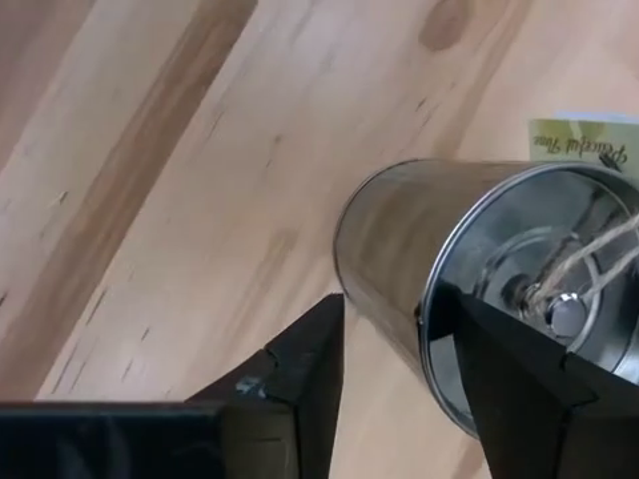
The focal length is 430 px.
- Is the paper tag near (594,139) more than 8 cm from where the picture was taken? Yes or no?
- Yes
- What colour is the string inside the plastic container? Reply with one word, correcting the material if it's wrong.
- Metal
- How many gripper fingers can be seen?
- Two fingers
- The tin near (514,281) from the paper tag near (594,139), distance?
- 6.0 cm
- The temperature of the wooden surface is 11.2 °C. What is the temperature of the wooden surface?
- 11.2 °C
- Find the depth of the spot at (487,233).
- 10.3 cm
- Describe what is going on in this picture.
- A black gripper has its two fingers around the rim of a shiny metal container lying on its side on a light wooden surface. String is visible inside the container, and a small green printed label is next to it.
